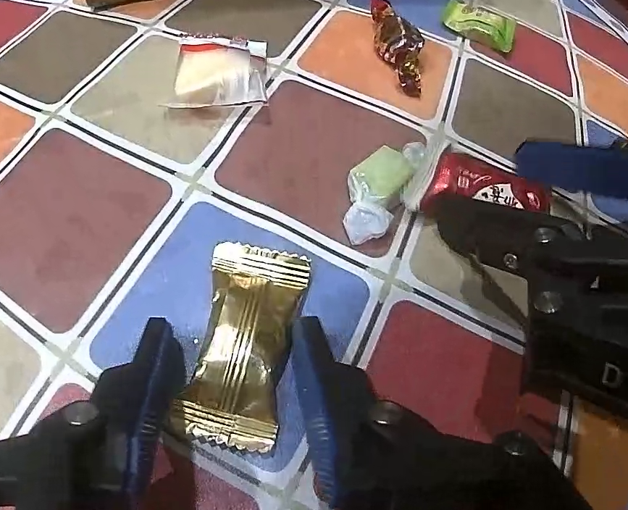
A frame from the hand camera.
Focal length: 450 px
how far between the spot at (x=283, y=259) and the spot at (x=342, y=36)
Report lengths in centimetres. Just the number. 13.7
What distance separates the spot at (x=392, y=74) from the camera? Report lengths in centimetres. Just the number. 19.9
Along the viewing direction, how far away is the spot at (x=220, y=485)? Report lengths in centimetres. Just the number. 10.7
